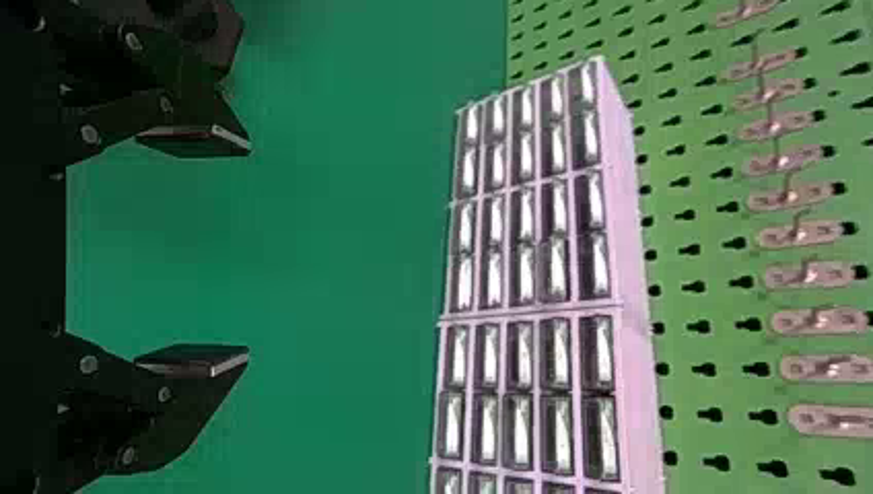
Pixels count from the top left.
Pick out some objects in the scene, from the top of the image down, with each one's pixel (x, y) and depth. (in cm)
1. metal pegboard hook: [787, 192]; 52.4 cm
2. metal pegboard hook: [795, 233]; 50.5 cm
3. metal pegboard hook: [808, 274]; 48.6 cm
4. metal pegboard hook: [818, 318]; 46.8 cm
5. metal pegboard hook: [828, 367]; 45.2 cm
6. green pegboard: [725, 400]; 49.4 cm
7. metal pegboard hook: [834, 420]; 43.7 cm

